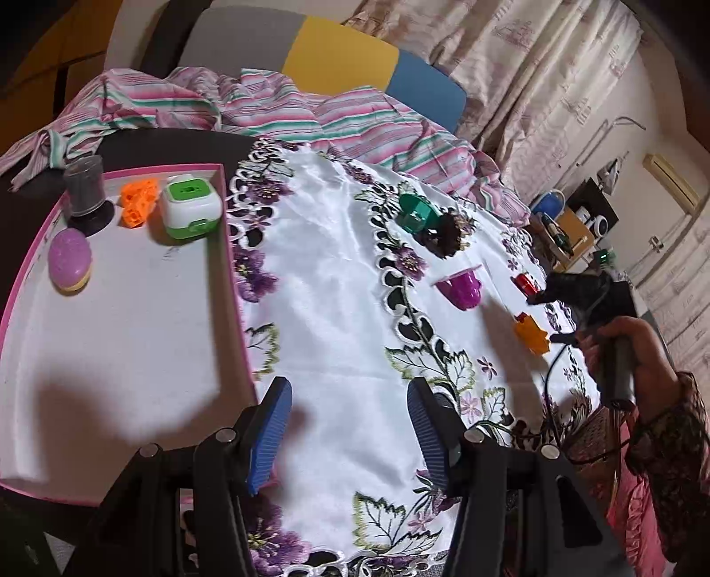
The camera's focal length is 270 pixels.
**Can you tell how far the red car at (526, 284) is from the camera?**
Looks like 45.5 centimeters.

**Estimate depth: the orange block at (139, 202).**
17.7 centimeters or so.

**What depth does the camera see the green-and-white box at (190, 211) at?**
Looks like 17.2 centimeters.

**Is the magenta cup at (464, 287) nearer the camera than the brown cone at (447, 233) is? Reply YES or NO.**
YES

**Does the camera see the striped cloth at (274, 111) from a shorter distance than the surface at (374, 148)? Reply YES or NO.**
YES

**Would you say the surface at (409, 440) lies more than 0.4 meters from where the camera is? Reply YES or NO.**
NO

